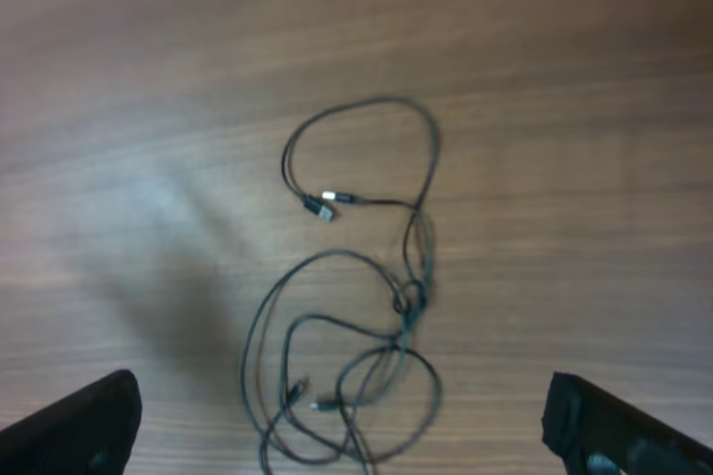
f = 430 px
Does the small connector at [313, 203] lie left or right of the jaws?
I'd say left.
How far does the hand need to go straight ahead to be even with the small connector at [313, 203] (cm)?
Estimated 31.1 cm.
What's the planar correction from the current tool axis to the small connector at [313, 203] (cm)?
Move 3.5 cm left and 6.9 cm down.
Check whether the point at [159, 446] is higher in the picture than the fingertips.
No.
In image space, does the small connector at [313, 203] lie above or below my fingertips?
The small connector at [313, 203] appears above the fingertips in the photo.
